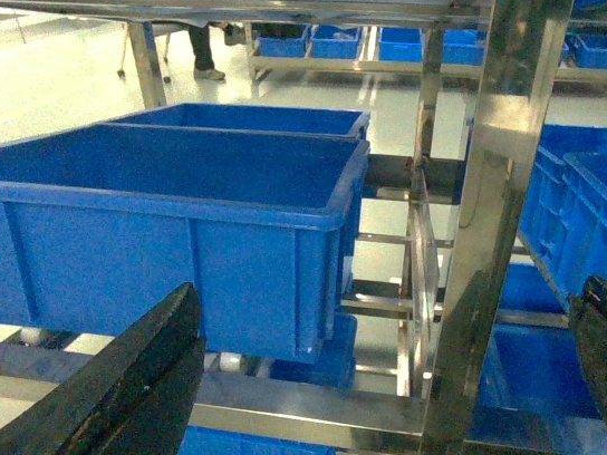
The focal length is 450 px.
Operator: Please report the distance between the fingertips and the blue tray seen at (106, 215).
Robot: About 401 millimeters straight-line.
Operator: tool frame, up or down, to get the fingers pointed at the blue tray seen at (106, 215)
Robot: The gripper should go down.
